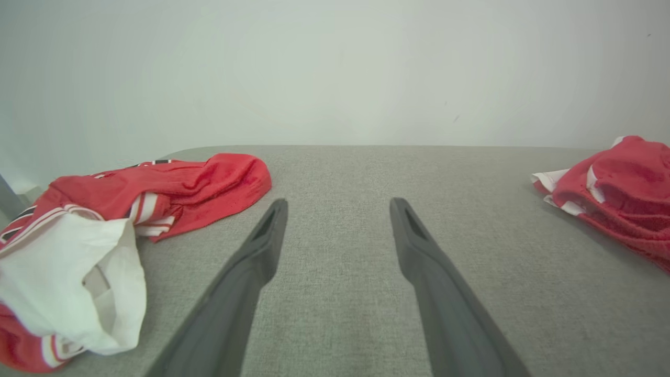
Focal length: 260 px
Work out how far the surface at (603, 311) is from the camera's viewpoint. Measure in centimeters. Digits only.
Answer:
18.1
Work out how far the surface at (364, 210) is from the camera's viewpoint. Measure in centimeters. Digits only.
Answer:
27.1
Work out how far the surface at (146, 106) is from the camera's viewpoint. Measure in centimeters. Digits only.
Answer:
56.6
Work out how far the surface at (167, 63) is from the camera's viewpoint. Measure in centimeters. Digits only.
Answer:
52.0
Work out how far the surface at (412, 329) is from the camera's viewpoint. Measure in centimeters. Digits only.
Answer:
17.5
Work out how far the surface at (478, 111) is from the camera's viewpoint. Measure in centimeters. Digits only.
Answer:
57.1
